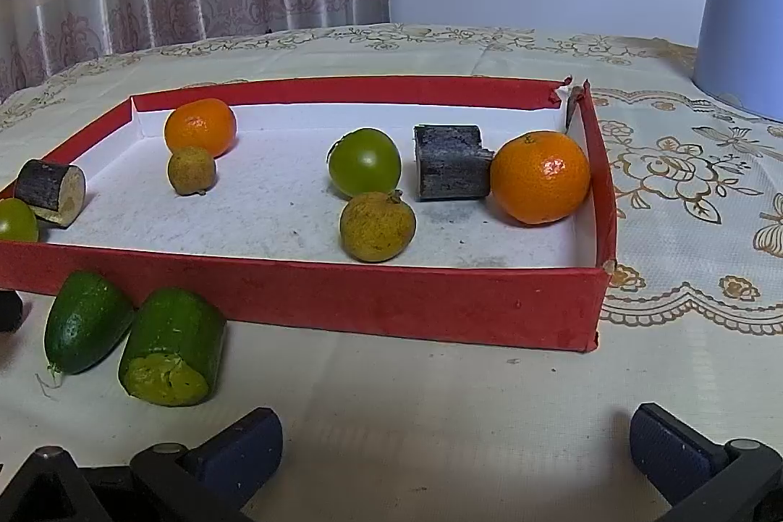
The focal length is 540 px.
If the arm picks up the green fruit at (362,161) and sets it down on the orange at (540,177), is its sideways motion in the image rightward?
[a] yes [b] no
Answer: [a]
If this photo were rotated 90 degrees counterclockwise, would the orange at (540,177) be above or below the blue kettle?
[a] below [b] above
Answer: [a]
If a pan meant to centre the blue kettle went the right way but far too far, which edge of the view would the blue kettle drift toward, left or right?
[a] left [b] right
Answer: [a]
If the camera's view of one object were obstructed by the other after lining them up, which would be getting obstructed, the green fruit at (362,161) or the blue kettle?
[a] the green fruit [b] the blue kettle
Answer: [b]
